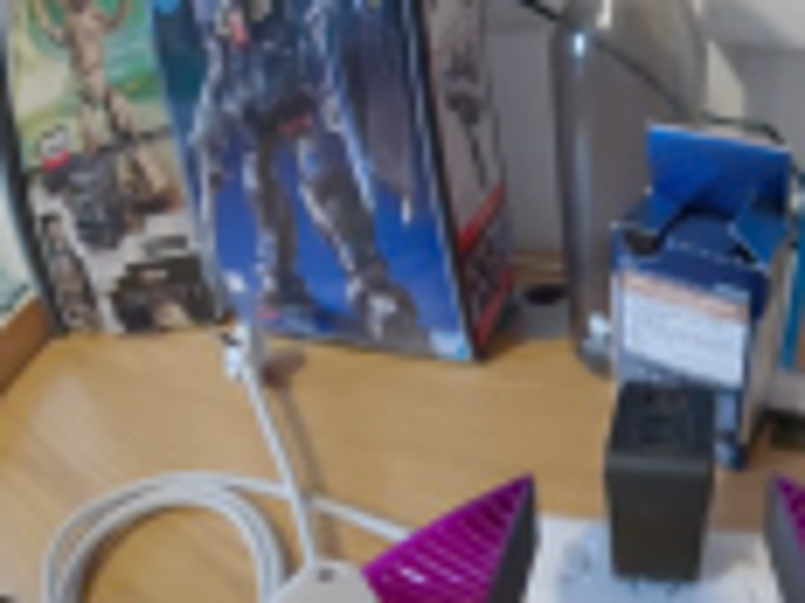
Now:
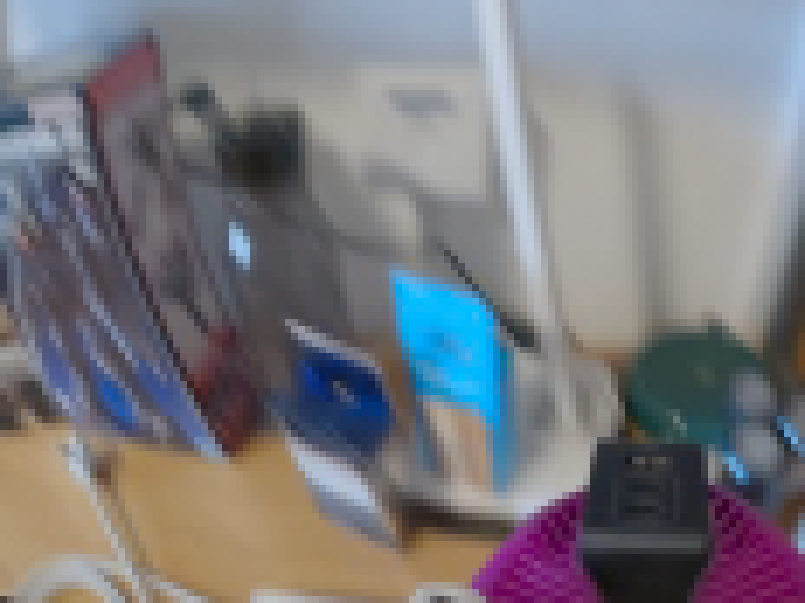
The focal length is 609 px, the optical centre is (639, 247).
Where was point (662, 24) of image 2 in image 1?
out of view
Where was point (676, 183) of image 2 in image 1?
out of view
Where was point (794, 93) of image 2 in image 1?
out of view
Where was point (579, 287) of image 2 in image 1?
out of view
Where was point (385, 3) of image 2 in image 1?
out of view
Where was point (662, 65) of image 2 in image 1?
out of view
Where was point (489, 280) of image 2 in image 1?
out of view
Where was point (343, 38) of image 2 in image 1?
out of view
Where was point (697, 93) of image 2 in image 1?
out of view
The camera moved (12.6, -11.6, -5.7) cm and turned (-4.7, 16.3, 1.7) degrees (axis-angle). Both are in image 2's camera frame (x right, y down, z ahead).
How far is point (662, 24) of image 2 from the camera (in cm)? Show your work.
Same point in image 1: out of view, so can't triangulate
Depth by eye ≈ 41.5 cm
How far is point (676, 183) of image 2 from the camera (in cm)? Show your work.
Same point in image 1: out of view, so can't triangulate
Depth by eye ≈ 48.7 cm
